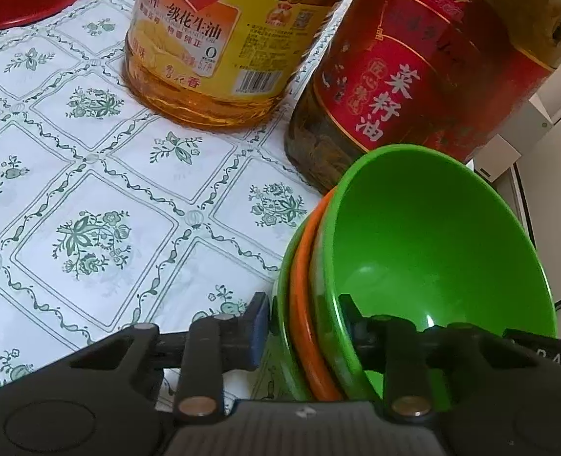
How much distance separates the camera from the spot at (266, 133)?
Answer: 0.321 metres
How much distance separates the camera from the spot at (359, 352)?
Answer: 0.103 metres
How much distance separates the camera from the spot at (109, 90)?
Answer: 0.273 metres
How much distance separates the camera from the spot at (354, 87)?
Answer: 0.237 metres
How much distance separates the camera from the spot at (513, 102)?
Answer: 0.197 metres
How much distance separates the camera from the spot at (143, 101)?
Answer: 0.283 metres
